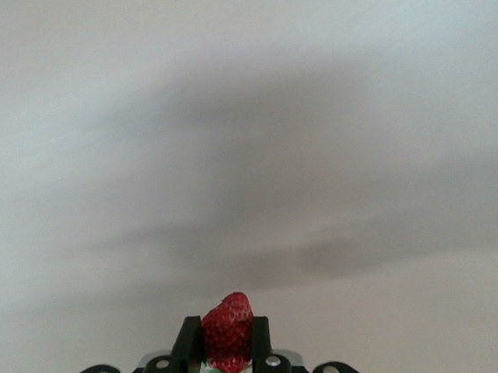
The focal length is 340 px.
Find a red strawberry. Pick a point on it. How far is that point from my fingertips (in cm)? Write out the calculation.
Where the fingertips would meet: pixel (226, 334), depth ≈ 16.4 cm
Red strawberry: pixel (227, 323), depth ≈ 14.7 cm
Ahead = object depth - fingertip depth = 14.7 - 16.4 = -1.7 cm
Right of the fingertips ≈ 0.2 cm
Down from the fingertips ≈ -1.1 cm
Total distance = √(ahead² + right² + down²) = √((-1.7)² + 0.2² + (-1.1)²) = 2.0 cm
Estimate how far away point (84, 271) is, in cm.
25.9
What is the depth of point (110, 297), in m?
0.263
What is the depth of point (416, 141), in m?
0.176
